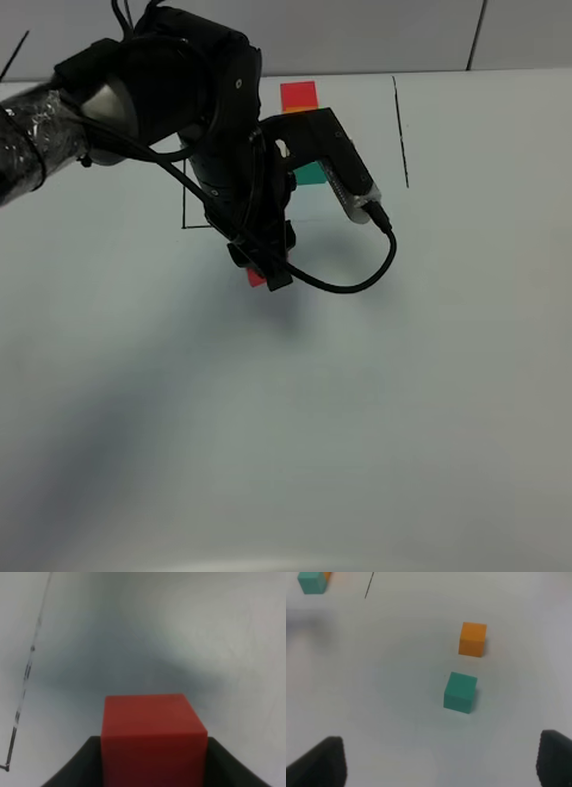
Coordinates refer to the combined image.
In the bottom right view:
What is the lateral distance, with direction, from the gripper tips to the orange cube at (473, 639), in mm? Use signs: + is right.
70
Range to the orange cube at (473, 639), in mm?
439
